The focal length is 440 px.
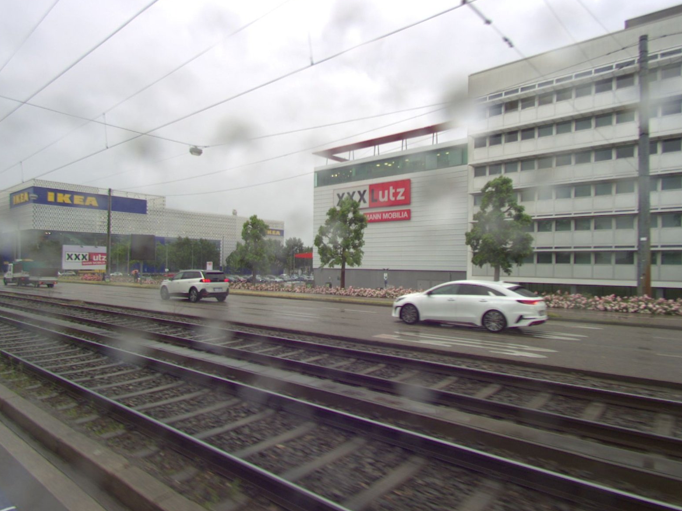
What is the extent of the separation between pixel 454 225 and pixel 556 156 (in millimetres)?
26108

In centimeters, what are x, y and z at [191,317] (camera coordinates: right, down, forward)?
(-491, 199, 1409)

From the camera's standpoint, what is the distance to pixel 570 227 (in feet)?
155

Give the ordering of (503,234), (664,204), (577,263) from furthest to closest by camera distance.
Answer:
1. (577,263)
2. (664,204)
3. (503,234)

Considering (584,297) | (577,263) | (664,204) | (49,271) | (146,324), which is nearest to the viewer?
(146,324)

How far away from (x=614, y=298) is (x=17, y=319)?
74.9 ft

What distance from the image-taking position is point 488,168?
5299 centimetres

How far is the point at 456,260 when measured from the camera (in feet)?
240

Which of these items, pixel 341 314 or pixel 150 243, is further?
pixel 150 243

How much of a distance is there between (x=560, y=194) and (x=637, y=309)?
33.0m

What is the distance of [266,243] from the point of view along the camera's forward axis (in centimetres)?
4055

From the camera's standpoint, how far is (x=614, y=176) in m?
43.7

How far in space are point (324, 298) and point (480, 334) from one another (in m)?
13.9

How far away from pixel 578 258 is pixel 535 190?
8402 millimetres

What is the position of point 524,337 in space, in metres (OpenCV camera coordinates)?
(4.75, 2.09, 11.68)

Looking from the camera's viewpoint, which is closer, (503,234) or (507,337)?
(507,337)

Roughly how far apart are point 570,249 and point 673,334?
3613 cm

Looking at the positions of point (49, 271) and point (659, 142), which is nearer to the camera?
point (49, 271)

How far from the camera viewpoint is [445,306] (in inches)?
518

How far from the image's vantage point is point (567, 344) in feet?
34.6

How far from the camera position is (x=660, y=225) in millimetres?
42475

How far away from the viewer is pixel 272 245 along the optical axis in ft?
136

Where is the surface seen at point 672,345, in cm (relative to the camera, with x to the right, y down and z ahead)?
(779, 207, 1076)
